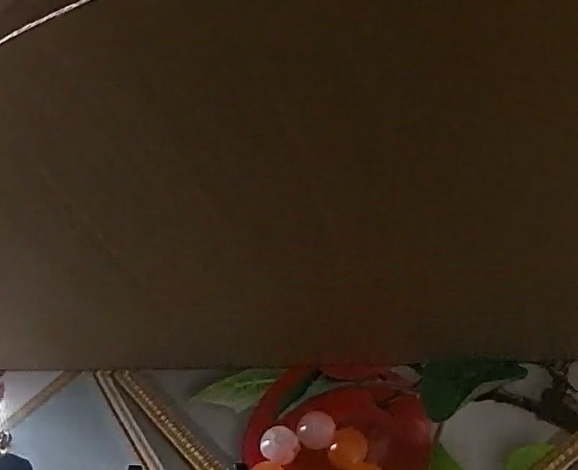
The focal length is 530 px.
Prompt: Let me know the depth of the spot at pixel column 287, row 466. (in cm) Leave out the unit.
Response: 11.6

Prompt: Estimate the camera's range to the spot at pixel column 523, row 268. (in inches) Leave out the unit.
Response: 4.0

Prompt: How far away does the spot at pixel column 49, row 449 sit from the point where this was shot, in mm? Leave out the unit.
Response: 148

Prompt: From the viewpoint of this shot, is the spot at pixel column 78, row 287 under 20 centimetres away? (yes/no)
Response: yes

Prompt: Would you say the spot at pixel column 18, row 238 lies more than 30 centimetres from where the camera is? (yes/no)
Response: no

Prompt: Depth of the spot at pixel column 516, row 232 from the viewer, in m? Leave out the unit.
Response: 0.096

